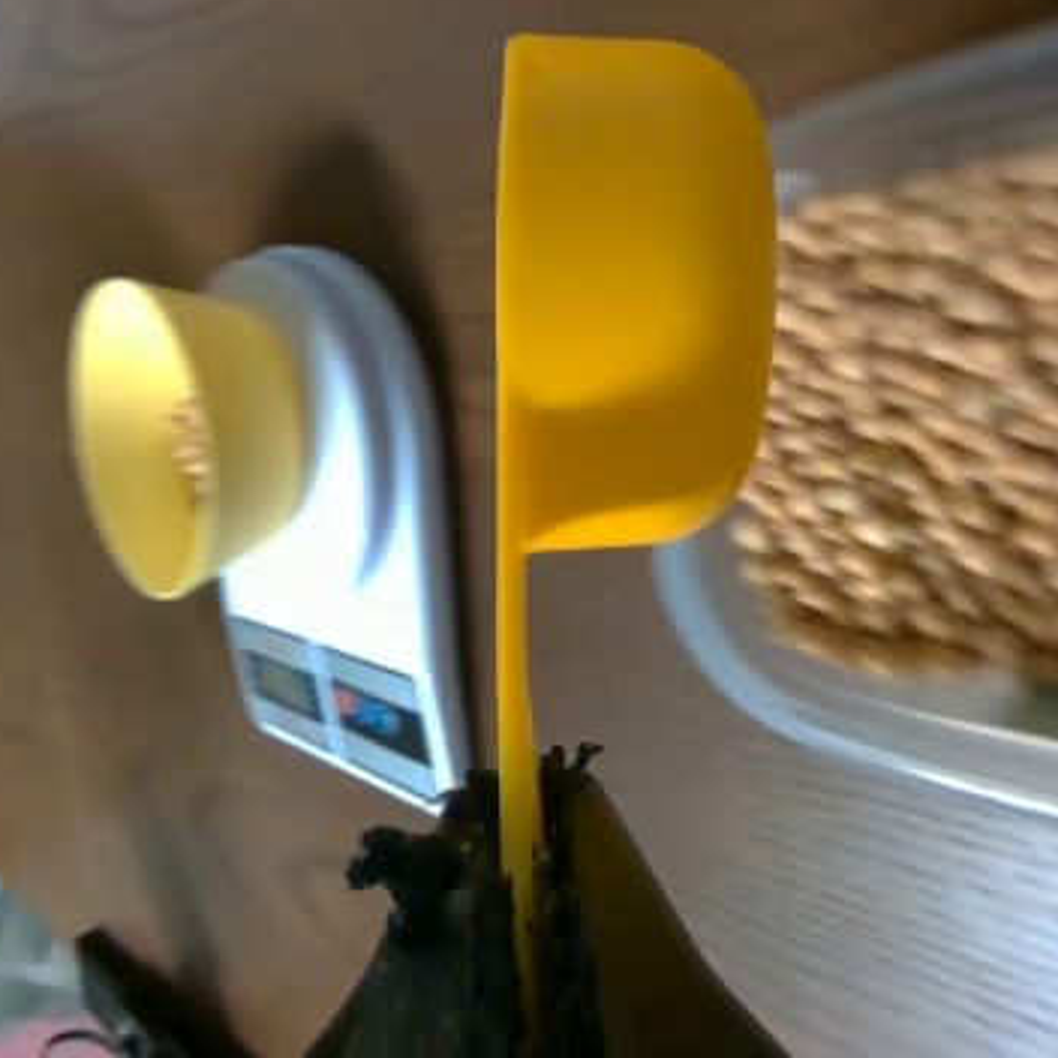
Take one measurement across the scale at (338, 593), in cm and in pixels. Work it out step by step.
Real span: about 21.9 cm
Edge pixels: (310, 248), (352, 775)
Apparent span = sqrt((352 - 310)^2 + (775 - 248)^2) = 529 px
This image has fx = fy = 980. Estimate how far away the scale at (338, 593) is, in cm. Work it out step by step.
Distance = focal length * real span / apparent span = 980 * 21.9 / 529 = 40.6 cm
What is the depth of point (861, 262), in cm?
17.9
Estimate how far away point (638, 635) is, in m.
0.309
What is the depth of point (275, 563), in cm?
40.4
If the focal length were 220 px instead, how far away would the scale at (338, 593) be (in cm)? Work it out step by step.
Distance = focal length * real span / apparent span = 220 * 21.9 / 529 = 9.1 cm
